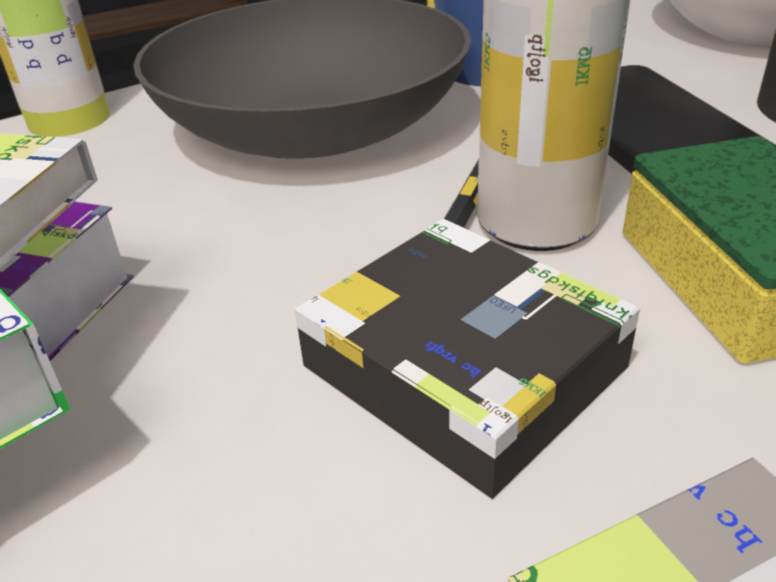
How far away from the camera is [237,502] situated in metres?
0.22

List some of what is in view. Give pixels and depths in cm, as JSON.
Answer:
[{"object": "box", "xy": [468, 349], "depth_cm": 22.7}, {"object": "bowl", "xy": [304, 73], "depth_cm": 46.9}]

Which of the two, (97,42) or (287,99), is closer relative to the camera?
(287,99)

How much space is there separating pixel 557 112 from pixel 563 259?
0.07 metres

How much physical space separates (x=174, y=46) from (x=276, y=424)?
0.913 ft

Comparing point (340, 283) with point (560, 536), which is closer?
point (560, 536)

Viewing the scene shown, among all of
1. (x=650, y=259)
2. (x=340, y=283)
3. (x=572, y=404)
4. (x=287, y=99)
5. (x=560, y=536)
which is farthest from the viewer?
(x=287, y=99)

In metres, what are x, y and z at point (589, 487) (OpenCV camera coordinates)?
(0.059, 0.058, 0.217)

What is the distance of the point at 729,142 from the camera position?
0.30 m

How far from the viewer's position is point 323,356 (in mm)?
249

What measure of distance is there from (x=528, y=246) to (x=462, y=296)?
0.07m

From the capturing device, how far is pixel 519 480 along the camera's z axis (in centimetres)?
22.0

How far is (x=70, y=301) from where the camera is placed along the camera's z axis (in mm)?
281

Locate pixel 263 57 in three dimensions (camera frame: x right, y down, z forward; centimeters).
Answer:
(-7.9, -14.7, 46.7)

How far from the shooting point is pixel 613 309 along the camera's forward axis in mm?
239

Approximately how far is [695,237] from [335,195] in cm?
16.9

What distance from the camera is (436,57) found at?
431 mm

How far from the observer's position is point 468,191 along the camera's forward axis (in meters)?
0.34
